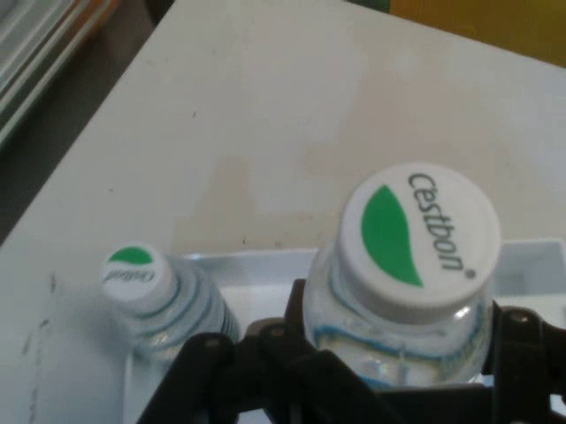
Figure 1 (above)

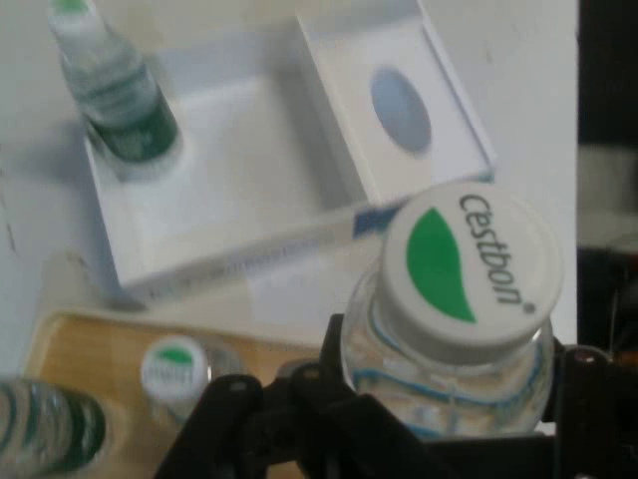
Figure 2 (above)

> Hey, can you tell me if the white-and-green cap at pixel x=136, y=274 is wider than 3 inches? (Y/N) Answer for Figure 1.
N
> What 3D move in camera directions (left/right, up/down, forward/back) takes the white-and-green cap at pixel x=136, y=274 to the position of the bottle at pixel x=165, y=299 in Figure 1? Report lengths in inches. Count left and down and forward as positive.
[-0.4, 0.6, 0.7]
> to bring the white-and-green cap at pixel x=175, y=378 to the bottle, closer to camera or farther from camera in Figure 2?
farther
